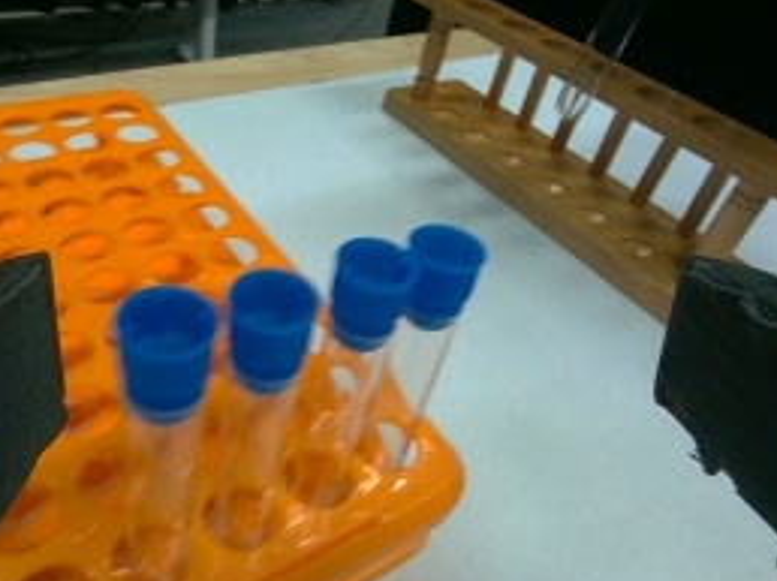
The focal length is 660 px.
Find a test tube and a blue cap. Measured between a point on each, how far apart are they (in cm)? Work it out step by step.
Test tube: pixel (272, 299), depth ≈ 11.7 cm
Blue cap: pixel (167, 317), depth ≈ 10.6 cm
Difference across the image ≈ 1.7 cm
Depth difference = 11.7 - 10.6 = 1.1 cm
Straight-line distance = sqrt(difference across the image^2 + depth difference^2) = sqrt(1.7^2 + 1.1^2) = 2.0 cm
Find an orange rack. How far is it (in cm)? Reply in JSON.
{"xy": [64, 176], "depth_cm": 26.0}
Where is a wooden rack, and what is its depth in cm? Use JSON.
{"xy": [597, 215], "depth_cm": 35.4}
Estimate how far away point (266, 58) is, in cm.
54.0
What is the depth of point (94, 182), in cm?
25.6
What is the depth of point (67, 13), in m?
2.106
